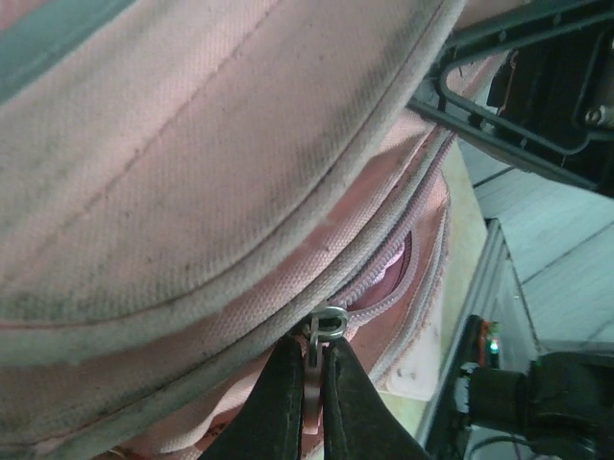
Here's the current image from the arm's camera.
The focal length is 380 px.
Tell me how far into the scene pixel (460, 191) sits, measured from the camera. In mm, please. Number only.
533
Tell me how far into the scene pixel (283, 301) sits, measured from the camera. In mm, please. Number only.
90
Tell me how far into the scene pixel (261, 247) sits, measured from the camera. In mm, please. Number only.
86
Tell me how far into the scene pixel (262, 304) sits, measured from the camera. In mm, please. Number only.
88
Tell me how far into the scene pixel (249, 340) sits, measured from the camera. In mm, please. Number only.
85
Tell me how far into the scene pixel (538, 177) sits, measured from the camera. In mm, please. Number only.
584
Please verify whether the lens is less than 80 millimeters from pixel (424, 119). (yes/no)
No.
